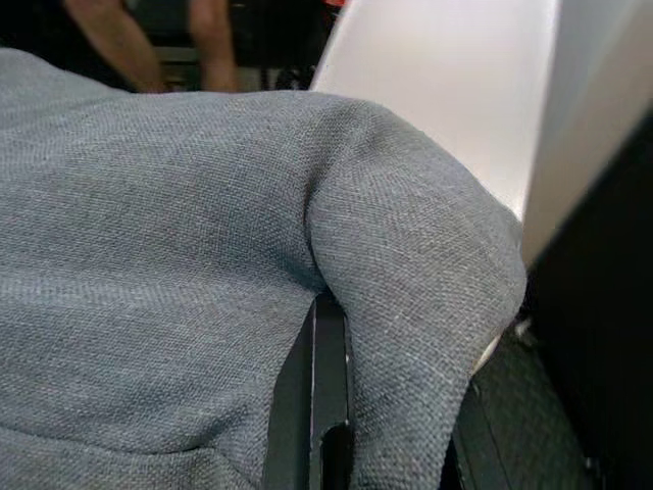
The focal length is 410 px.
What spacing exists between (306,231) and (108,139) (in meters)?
0.059

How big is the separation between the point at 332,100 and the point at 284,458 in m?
0.095

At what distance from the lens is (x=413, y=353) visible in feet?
0.231

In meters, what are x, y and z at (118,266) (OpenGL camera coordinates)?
(-0.051, -0.007, -0.102)

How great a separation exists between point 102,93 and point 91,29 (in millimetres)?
856

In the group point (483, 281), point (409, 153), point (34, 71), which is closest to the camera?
point (483, 281)

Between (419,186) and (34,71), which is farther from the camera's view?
(34,71)

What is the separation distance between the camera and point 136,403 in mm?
87

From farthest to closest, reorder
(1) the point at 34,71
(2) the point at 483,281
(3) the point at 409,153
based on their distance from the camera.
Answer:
(1) the point at 34,71 → (3) the point at 409,153 → (2) the point at 483,281

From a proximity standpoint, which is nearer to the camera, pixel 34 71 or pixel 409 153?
pixel 409 153

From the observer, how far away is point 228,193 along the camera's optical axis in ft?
0.342

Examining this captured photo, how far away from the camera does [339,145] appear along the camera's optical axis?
11.3 cm

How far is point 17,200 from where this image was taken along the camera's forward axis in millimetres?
102

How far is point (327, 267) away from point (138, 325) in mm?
46

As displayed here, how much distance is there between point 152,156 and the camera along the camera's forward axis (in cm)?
10.6

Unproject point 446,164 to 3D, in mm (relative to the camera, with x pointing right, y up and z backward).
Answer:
(34, 21, -116)

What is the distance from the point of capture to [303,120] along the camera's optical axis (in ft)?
0.373

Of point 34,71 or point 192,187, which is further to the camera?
point 34,71

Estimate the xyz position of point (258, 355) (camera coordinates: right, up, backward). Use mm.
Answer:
(-16, -27, -96)

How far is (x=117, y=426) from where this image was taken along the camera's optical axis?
3.36 inches

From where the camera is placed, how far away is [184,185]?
104mm

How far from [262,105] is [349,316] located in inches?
2.81
